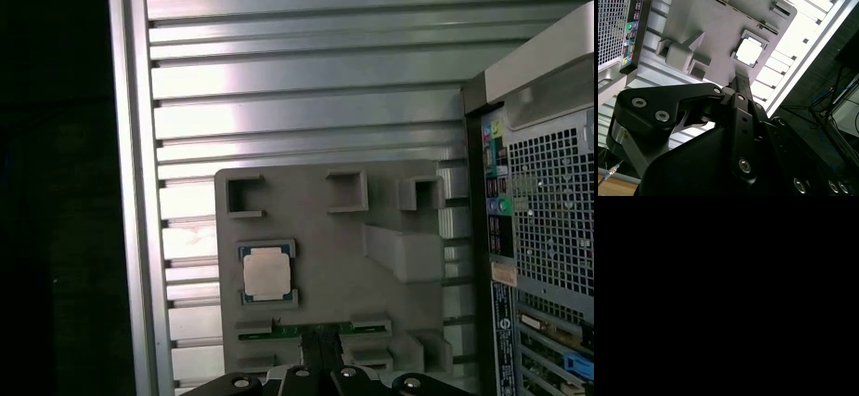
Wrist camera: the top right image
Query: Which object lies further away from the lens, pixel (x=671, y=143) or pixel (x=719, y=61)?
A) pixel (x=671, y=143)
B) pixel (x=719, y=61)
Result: A
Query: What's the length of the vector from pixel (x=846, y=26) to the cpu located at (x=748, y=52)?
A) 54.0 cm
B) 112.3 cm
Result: B
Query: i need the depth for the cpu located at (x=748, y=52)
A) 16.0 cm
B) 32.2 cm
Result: B
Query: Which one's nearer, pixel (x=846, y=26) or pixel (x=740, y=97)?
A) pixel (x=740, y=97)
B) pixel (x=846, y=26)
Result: A
